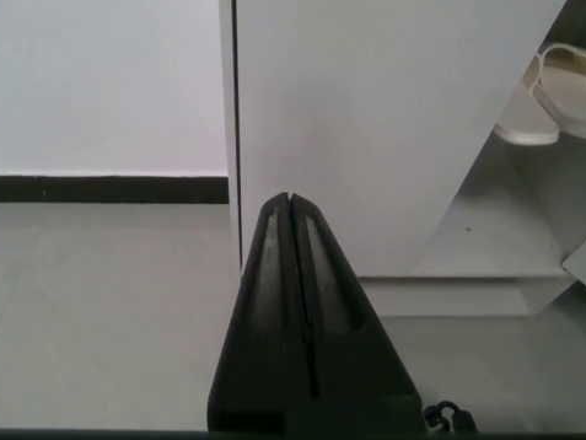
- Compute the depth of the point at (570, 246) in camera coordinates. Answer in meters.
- Around 0.554 meters.
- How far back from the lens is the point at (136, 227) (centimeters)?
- The depth is 67.4 centimeters.
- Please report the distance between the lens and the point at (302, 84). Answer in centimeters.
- The depth is 30.2 centimeters.
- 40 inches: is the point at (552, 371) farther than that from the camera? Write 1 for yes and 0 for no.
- 0
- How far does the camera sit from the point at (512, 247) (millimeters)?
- The depth is 571 millimeters.
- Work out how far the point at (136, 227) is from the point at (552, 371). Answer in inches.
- My estimate is 27.0 inches.
